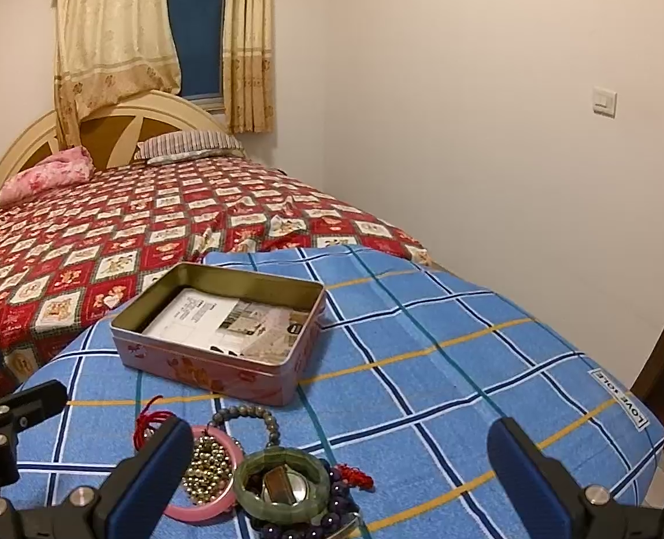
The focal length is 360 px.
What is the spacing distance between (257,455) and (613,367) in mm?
1302

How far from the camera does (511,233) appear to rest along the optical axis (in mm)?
1304

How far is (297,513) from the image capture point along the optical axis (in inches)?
6.50

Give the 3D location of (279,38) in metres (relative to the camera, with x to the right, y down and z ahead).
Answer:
(-0.367, -1.648, 2.104)

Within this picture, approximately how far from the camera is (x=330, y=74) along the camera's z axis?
227.6cm

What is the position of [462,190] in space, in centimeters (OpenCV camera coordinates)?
(58.5, -36.9, 150.8)

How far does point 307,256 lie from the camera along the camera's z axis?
0.539 metres

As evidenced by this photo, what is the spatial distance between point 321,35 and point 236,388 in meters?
2.663

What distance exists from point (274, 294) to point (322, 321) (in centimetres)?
6.7

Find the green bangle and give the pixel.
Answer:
[281,483]

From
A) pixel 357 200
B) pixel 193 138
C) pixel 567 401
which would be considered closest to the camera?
pixel 567 401

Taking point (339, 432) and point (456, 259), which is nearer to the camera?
point (339, 432)

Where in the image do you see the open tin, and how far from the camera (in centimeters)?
[221,330], 37.8 centimeters

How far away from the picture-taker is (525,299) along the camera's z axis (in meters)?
1.289

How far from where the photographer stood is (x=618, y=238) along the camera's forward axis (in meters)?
0.889

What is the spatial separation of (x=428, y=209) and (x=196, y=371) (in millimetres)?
1613

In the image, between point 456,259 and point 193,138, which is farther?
point 193,138

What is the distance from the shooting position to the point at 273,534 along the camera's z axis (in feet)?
0.523

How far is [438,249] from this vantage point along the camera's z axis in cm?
171.8
